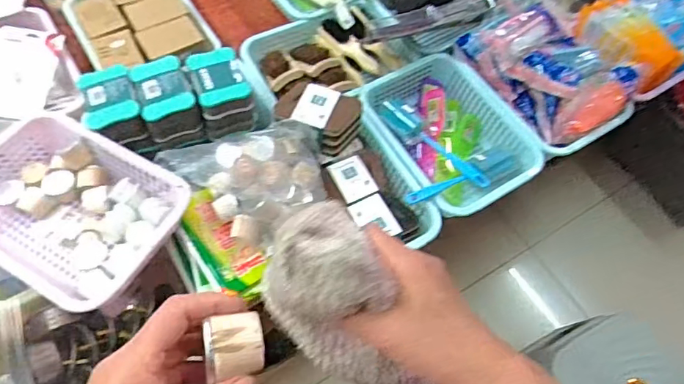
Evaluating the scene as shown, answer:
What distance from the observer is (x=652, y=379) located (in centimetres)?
95.5

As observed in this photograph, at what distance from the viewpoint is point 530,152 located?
0.938 m

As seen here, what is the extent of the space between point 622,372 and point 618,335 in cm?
7.2

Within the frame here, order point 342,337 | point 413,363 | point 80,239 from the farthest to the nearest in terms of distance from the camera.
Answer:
1. point 80,239
2. point 342,337
3. point 413,363

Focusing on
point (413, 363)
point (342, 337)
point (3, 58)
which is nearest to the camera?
point (413, 363)

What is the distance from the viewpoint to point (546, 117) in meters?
0.984

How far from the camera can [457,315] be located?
31.1 centimetres

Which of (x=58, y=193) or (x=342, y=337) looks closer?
(x=342, y=337)

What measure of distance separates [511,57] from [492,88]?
0.067 m

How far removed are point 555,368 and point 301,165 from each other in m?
0.808

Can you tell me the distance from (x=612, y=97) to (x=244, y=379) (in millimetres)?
903

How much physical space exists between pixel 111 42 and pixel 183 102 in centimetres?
28.0

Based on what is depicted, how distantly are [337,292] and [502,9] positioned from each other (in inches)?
38.29

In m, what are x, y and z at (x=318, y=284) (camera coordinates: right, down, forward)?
(-0.014, 0.055, 0.304)

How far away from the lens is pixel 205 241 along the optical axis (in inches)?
30.52

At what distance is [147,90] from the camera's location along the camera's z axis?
2.714 feet

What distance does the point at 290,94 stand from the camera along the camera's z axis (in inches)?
34.65

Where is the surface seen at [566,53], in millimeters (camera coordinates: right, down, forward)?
(432, -266, 991)

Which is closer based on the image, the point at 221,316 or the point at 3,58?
the point at 221,316

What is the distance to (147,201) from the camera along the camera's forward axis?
77.4 cm

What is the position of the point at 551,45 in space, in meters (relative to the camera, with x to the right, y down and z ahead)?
(0.409, -0.286, 1.007)

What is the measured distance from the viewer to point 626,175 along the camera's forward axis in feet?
5.963

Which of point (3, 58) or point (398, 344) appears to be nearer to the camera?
point (398, 344)
